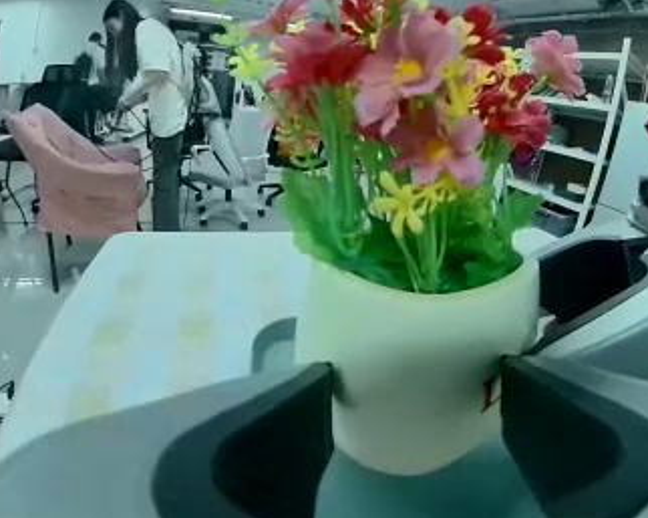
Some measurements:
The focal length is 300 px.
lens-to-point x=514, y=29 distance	214.7cm.
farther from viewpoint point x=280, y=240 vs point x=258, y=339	Point x=280, y=240.
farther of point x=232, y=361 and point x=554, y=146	Point x=554, y=146.
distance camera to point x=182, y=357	21.7cm.
